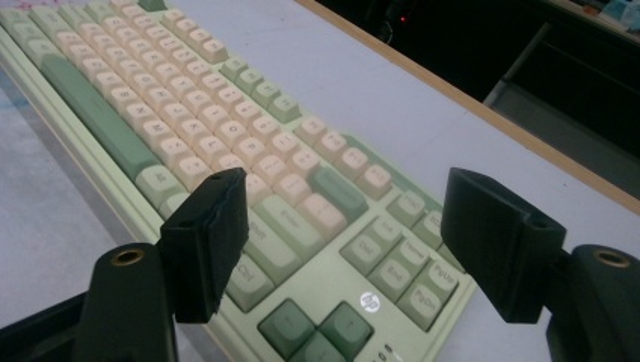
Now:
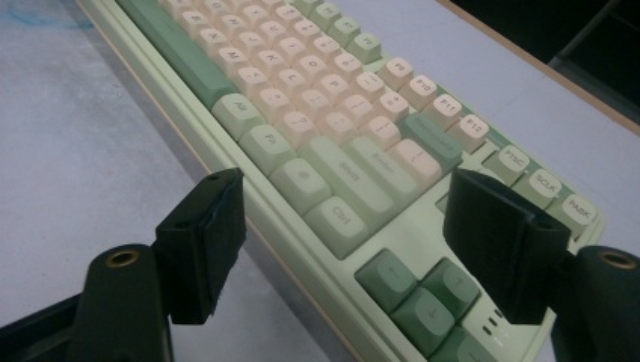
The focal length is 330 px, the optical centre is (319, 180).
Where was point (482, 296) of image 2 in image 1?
[374, 334]
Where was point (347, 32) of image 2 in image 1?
[267, 95]
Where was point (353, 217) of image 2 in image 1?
[257, 273]
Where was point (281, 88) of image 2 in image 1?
[201, 155]
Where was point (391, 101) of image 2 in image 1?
[303, 159]
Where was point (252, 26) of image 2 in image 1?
[179, 97]
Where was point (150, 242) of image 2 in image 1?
hidden
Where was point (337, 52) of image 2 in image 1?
[257, 115]
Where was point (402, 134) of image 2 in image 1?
[311, 189]
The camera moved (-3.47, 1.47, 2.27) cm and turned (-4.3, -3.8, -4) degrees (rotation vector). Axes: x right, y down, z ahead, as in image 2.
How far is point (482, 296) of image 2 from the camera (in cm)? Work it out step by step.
In image 1: (374, 334)
Lens distortion: small
Corrected for the turn = (374, 334) rotated by (4.3, 3.8, 4) degrees = (385, 311)
Disparity in x = 385 − 482 = -97 px
Pixels from centre = 385 − 319 = 66 px
Depth = (focal length × move right − pixels from centre × move ahead) ÷ disparity = (330 × (-3.47) − 66 × 2.27) ÷ (-97) = (-1145.1 − 149.82) ÷ (-97) = -1294.92 ÷ (-97) = 13.3 cm
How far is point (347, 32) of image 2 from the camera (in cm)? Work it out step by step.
In image 1: (267, 95)
Lens distortion: small
Corrected for the turn = (267, 95) rotated by (4.3, 3.8, 4) degrees = (295, 66)
Disparity in x = 295 − 347 = -52 px
Pixels from centre = 295 − 319 = -24 px
Depth = (focal length × move right − pixels from centre × move ahead) ÷ disparity = (330 × (-3.47) − (-24) × 2.27) ÷ (-52) = (-1145.1 − (-54.48)) ÷ (-52) = -1090.62 ÷ (-52) = 21.0 cm
